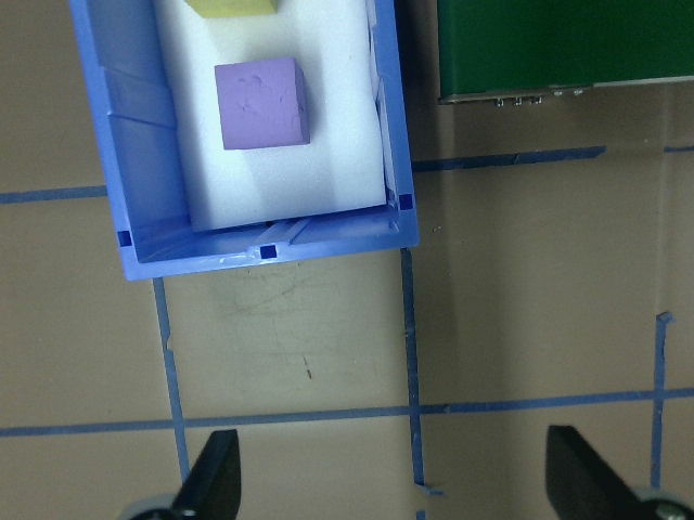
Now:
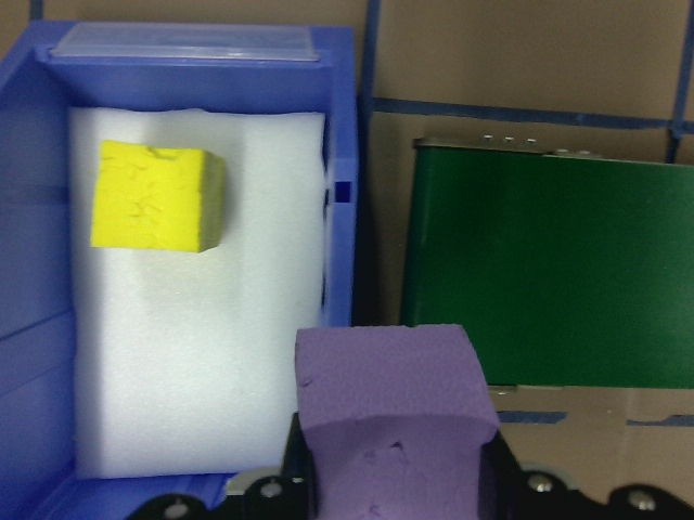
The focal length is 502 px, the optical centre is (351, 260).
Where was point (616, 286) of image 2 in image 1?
out of view
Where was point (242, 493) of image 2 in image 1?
on the gripper
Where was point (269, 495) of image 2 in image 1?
on the gripper
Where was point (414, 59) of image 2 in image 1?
out of view
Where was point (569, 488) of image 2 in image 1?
on the gripper
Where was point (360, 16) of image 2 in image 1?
out of view
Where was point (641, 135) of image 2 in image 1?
out of view
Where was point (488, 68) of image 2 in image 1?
out of view
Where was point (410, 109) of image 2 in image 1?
out of view
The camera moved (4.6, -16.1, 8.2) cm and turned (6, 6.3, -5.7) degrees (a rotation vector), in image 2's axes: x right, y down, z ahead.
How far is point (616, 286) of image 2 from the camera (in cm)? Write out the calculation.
Same point in image 1: out of view, so can't triangulate
Depth by eye ≈ 32.4 cm
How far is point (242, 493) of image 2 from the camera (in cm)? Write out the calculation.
Same point in image 1: it moves with the camera, so can't triangulate
Depth by eye ≈ 10.9 cm
